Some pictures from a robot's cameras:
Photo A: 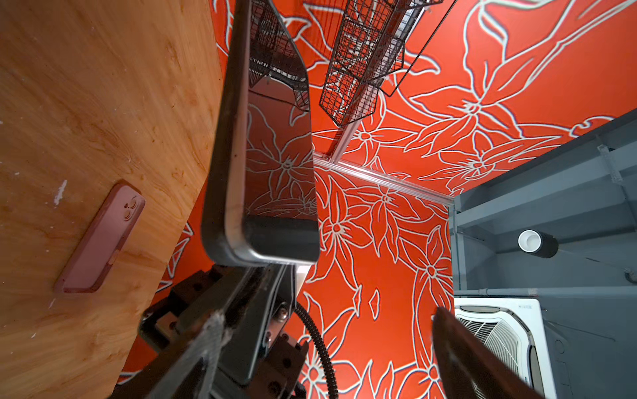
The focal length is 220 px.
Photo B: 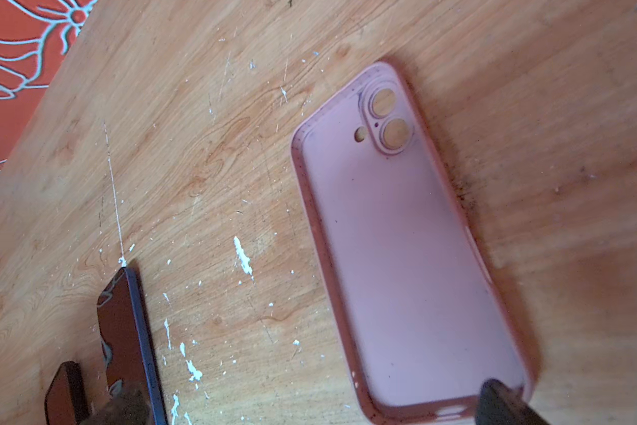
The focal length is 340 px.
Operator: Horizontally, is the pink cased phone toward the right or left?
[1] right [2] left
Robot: [1] right
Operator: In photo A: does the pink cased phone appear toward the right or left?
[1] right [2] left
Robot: [2] left
